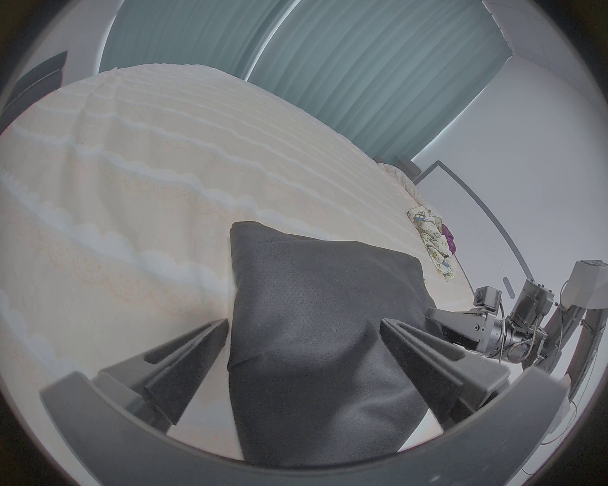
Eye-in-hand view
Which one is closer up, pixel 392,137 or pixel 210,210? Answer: pixel 210,210
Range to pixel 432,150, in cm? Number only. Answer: 128.5
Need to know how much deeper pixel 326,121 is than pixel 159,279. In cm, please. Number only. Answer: 112.4
